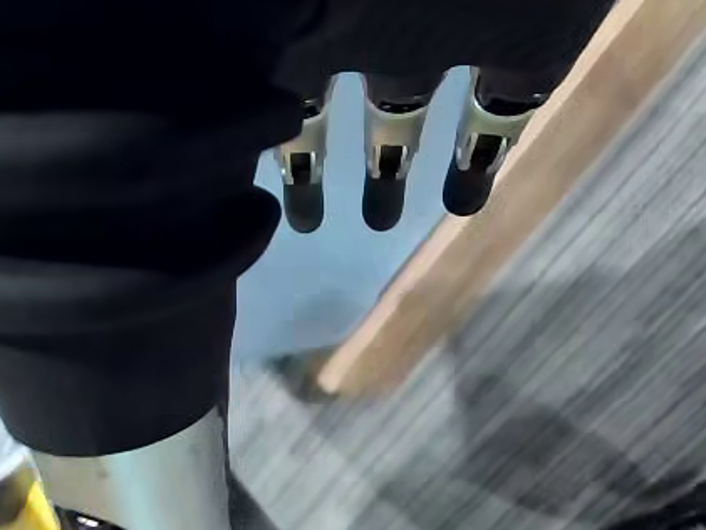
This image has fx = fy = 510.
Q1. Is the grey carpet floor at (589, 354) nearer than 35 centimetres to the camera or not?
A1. No

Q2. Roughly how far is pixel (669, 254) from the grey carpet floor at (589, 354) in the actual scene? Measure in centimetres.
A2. 12.3 centimetres

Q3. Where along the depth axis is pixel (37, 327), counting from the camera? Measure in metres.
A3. 0.051 metres

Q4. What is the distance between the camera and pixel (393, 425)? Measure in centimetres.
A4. 62.5 centimetres

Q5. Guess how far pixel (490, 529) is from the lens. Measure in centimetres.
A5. 56.1 centimetres

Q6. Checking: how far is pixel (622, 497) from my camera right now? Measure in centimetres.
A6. 52.0 centimetres

